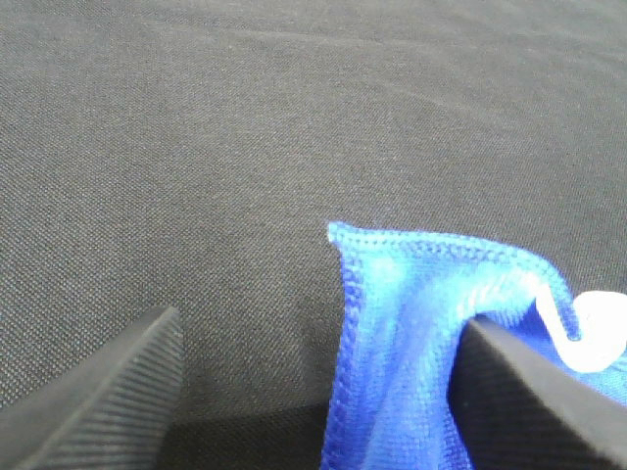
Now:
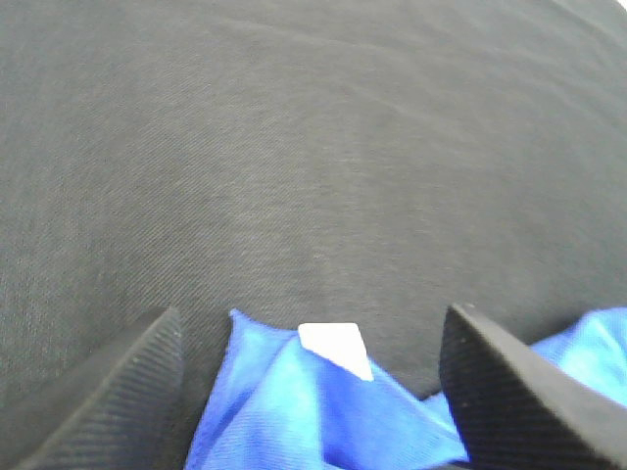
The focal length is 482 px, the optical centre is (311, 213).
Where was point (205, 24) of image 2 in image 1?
[230, 39]
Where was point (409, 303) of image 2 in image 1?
hidden
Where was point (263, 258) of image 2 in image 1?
[307, 266]
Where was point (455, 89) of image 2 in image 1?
[492, 77]
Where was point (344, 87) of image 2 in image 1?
[375, 86]
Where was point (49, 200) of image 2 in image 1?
[89, 224]
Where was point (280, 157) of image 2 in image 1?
[316, 161]
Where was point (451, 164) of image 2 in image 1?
[497, 153]
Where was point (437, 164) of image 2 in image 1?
[482, 155]
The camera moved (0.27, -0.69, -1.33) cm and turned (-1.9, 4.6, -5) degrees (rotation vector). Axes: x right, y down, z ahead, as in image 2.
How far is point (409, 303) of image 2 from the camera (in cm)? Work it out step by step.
In image 1: hidden, so can't triangulate
Depth by eye ≈ 29.3 cm
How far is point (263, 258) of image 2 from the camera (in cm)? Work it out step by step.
In image 1: (307, 266)
Lens distortion: small
Without the rotation = (307, 266) rotated by (1.9, -4.6, 5) degrees = (264, 248)
Disparity in y = 248 − 258 = -10 px
Pixels from centre = 248 − 213 = 35 px
Depth = (focal length × move down − pixels from centre × move ahead) ÷ disparity = (482 × (-0.69) − 35 × (-1.33)) ÷ (-10) = (-332.58 − (-46.55)) ÷ (-10) = -286.03 ÷ (-10) = 28.6 cm
